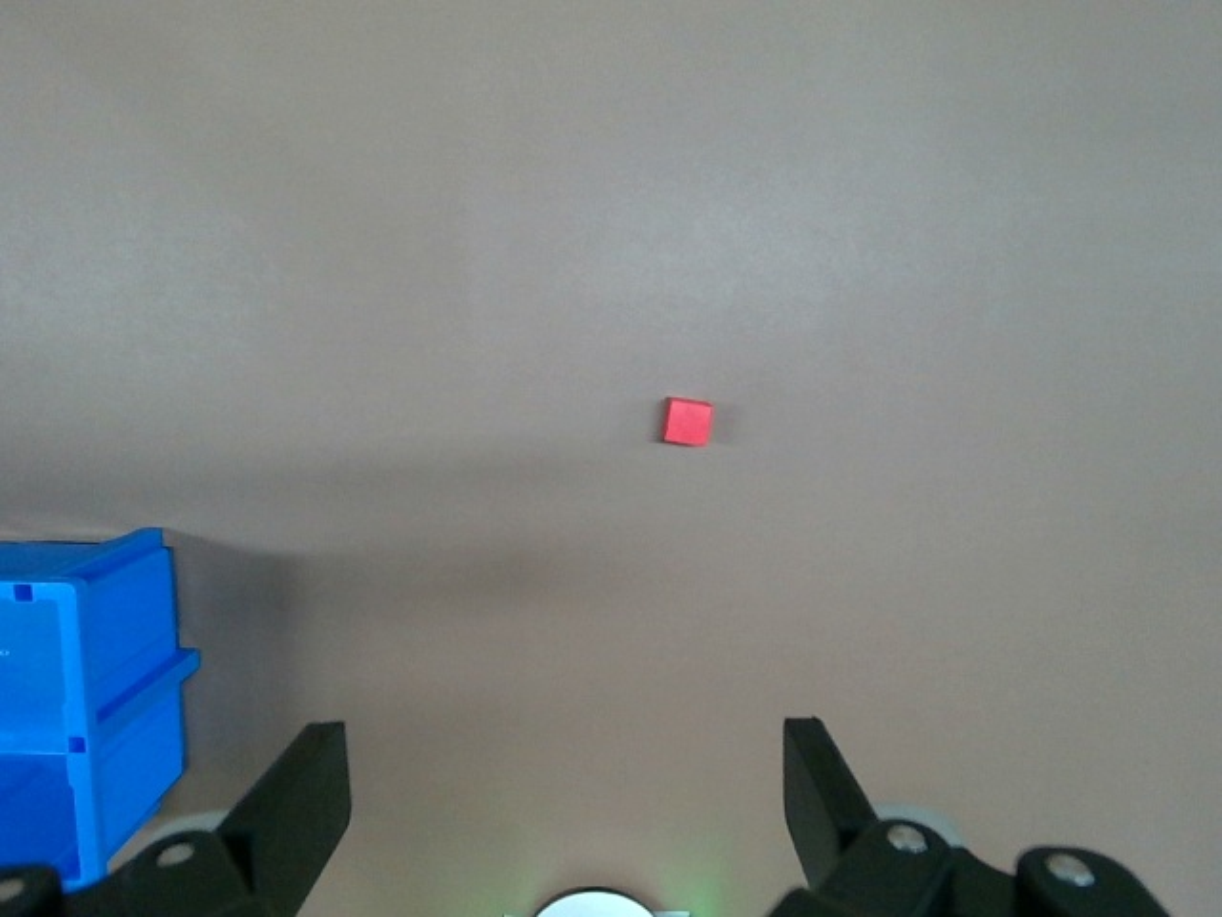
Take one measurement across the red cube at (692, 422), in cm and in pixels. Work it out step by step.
Real size ~ 3.8 cm
Opposite edges: (665, 419), (711, 425)
Size in pixels = sqrt((711 - 665)**2 + (425 - 419)**2) = 46 px
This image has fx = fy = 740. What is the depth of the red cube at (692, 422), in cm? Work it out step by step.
Depth = focal length * real size / size in pixels = 740 * 3.8 / 46 = 61.1 cm
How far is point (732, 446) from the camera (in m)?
0.648
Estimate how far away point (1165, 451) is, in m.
0.644
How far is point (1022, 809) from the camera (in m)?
0.704
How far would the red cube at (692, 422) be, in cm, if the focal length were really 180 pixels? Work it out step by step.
Depth = focal length * real size / size in pixels = 180 * 3.8 / 46 = 14.9 cm
